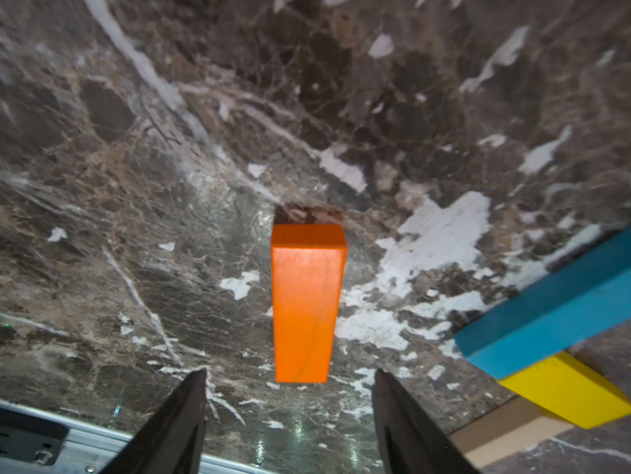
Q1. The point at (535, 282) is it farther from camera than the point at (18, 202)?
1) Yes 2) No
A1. 1

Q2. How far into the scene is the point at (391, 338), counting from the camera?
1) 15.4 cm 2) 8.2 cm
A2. 1

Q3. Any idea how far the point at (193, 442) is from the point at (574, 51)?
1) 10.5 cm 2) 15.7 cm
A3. 2

